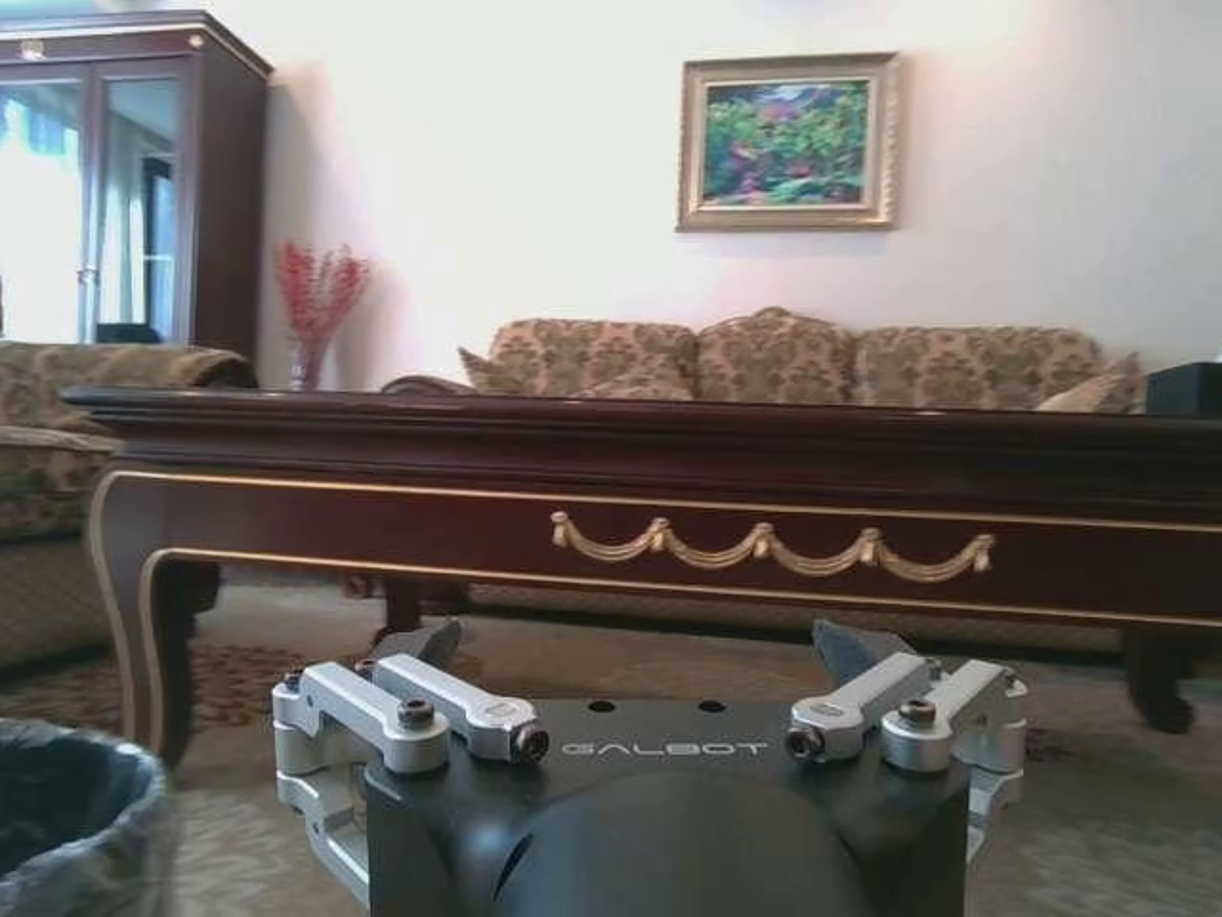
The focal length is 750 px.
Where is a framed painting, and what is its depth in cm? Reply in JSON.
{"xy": [787, 142], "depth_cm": 281.8}
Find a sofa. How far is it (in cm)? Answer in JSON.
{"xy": [802, 362], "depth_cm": 252.5}
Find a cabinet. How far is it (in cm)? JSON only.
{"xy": [125, 182], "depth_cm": 293.9}
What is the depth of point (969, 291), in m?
2.705
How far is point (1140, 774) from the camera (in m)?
1.135
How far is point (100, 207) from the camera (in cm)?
291.5
